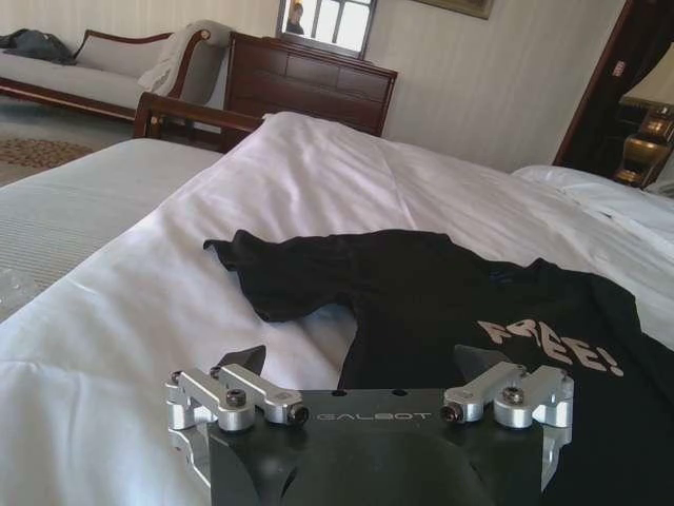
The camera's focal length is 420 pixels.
In this photo, of point (x=447, y=174) and point (x=70, y=404), the more distant one is point (x=447, y=174).
Seen from the camera, point (x=603, y=57) lies at a depth of 309.4 centimeters.
The depth of point (x=62, y=218) is 81.9 centimeters.
